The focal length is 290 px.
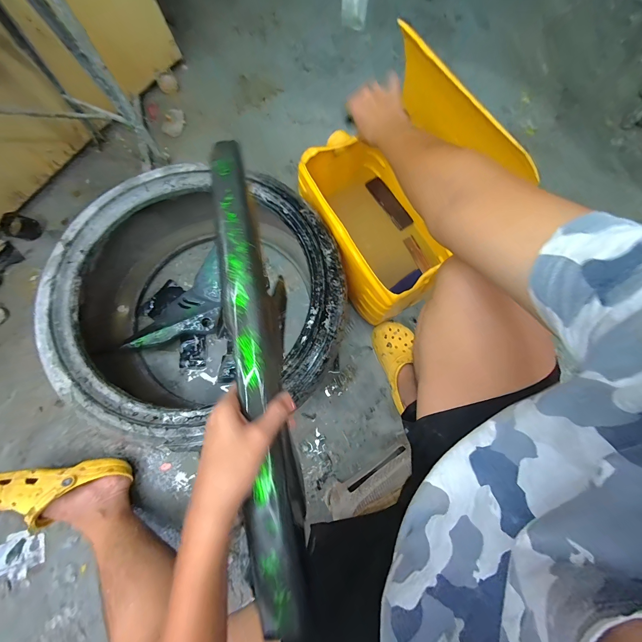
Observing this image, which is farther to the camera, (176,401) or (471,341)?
(176,401)

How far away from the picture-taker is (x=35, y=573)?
2.027 feet

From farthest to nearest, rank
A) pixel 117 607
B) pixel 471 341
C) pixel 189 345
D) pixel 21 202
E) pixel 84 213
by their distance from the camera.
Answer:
pixel 21 202 > pixel 189 345 > pixel 84 213 > pixel 117 607 > pixel 471 341

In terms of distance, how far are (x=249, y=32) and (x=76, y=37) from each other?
699mm

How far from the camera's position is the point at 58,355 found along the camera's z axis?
0.51 meters

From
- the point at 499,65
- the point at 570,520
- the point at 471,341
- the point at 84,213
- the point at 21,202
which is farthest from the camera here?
the point at 499,65

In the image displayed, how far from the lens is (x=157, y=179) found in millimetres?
615

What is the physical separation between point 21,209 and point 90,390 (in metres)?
0.67

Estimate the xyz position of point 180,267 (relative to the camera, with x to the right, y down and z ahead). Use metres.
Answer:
(-0.392, -0.149, 0.807)

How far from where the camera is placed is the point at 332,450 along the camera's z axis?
0.70 meters

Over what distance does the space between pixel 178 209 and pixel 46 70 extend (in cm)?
44.8

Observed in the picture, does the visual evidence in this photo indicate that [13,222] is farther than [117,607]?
Yes

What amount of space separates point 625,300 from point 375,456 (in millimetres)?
627

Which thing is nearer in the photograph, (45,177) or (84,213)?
(84,213)

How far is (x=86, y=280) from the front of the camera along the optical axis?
682 millimetres

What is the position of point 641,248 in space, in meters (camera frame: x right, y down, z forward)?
(0.184, -0.042, 0.166)

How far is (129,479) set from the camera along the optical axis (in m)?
0.63

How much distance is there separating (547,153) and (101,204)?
1.36m

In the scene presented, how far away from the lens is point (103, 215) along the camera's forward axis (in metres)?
0.59

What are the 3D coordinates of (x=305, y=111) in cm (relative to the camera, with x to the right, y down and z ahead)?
(-5.0, -69.4, 95.6)

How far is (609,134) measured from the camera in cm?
97.6

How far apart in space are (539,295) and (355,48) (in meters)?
1.26

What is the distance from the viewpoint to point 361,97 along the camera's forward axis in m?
0.47
